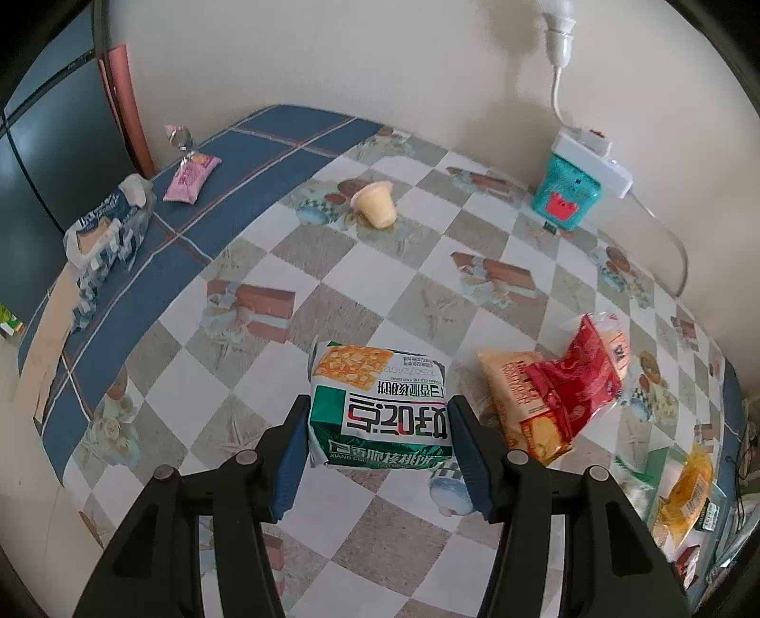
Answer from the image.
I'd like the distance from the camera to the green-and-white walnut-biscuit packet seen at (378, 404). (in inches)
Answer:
4.1 in
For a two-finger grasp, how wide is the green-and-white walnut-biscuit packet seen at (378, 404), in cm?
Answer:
5.2 cm
